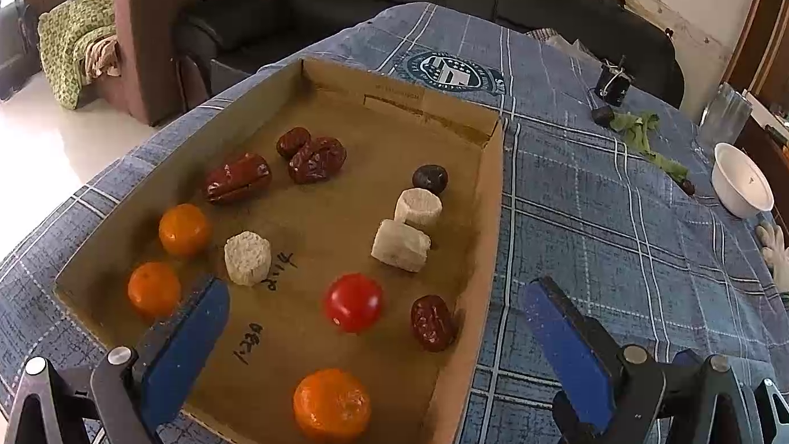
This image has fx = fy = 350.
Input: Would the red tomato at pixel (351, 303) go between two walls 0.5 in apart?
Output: no
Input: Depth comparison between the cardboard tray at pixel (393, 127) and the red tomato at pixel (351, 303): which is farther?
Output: cardboard tray
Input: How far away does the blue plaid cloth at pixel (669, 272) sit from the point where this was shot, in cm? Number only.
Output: 24.0
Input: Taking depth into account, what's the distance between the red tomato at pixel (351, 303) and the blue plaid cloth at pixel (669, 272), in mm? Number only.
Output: 303
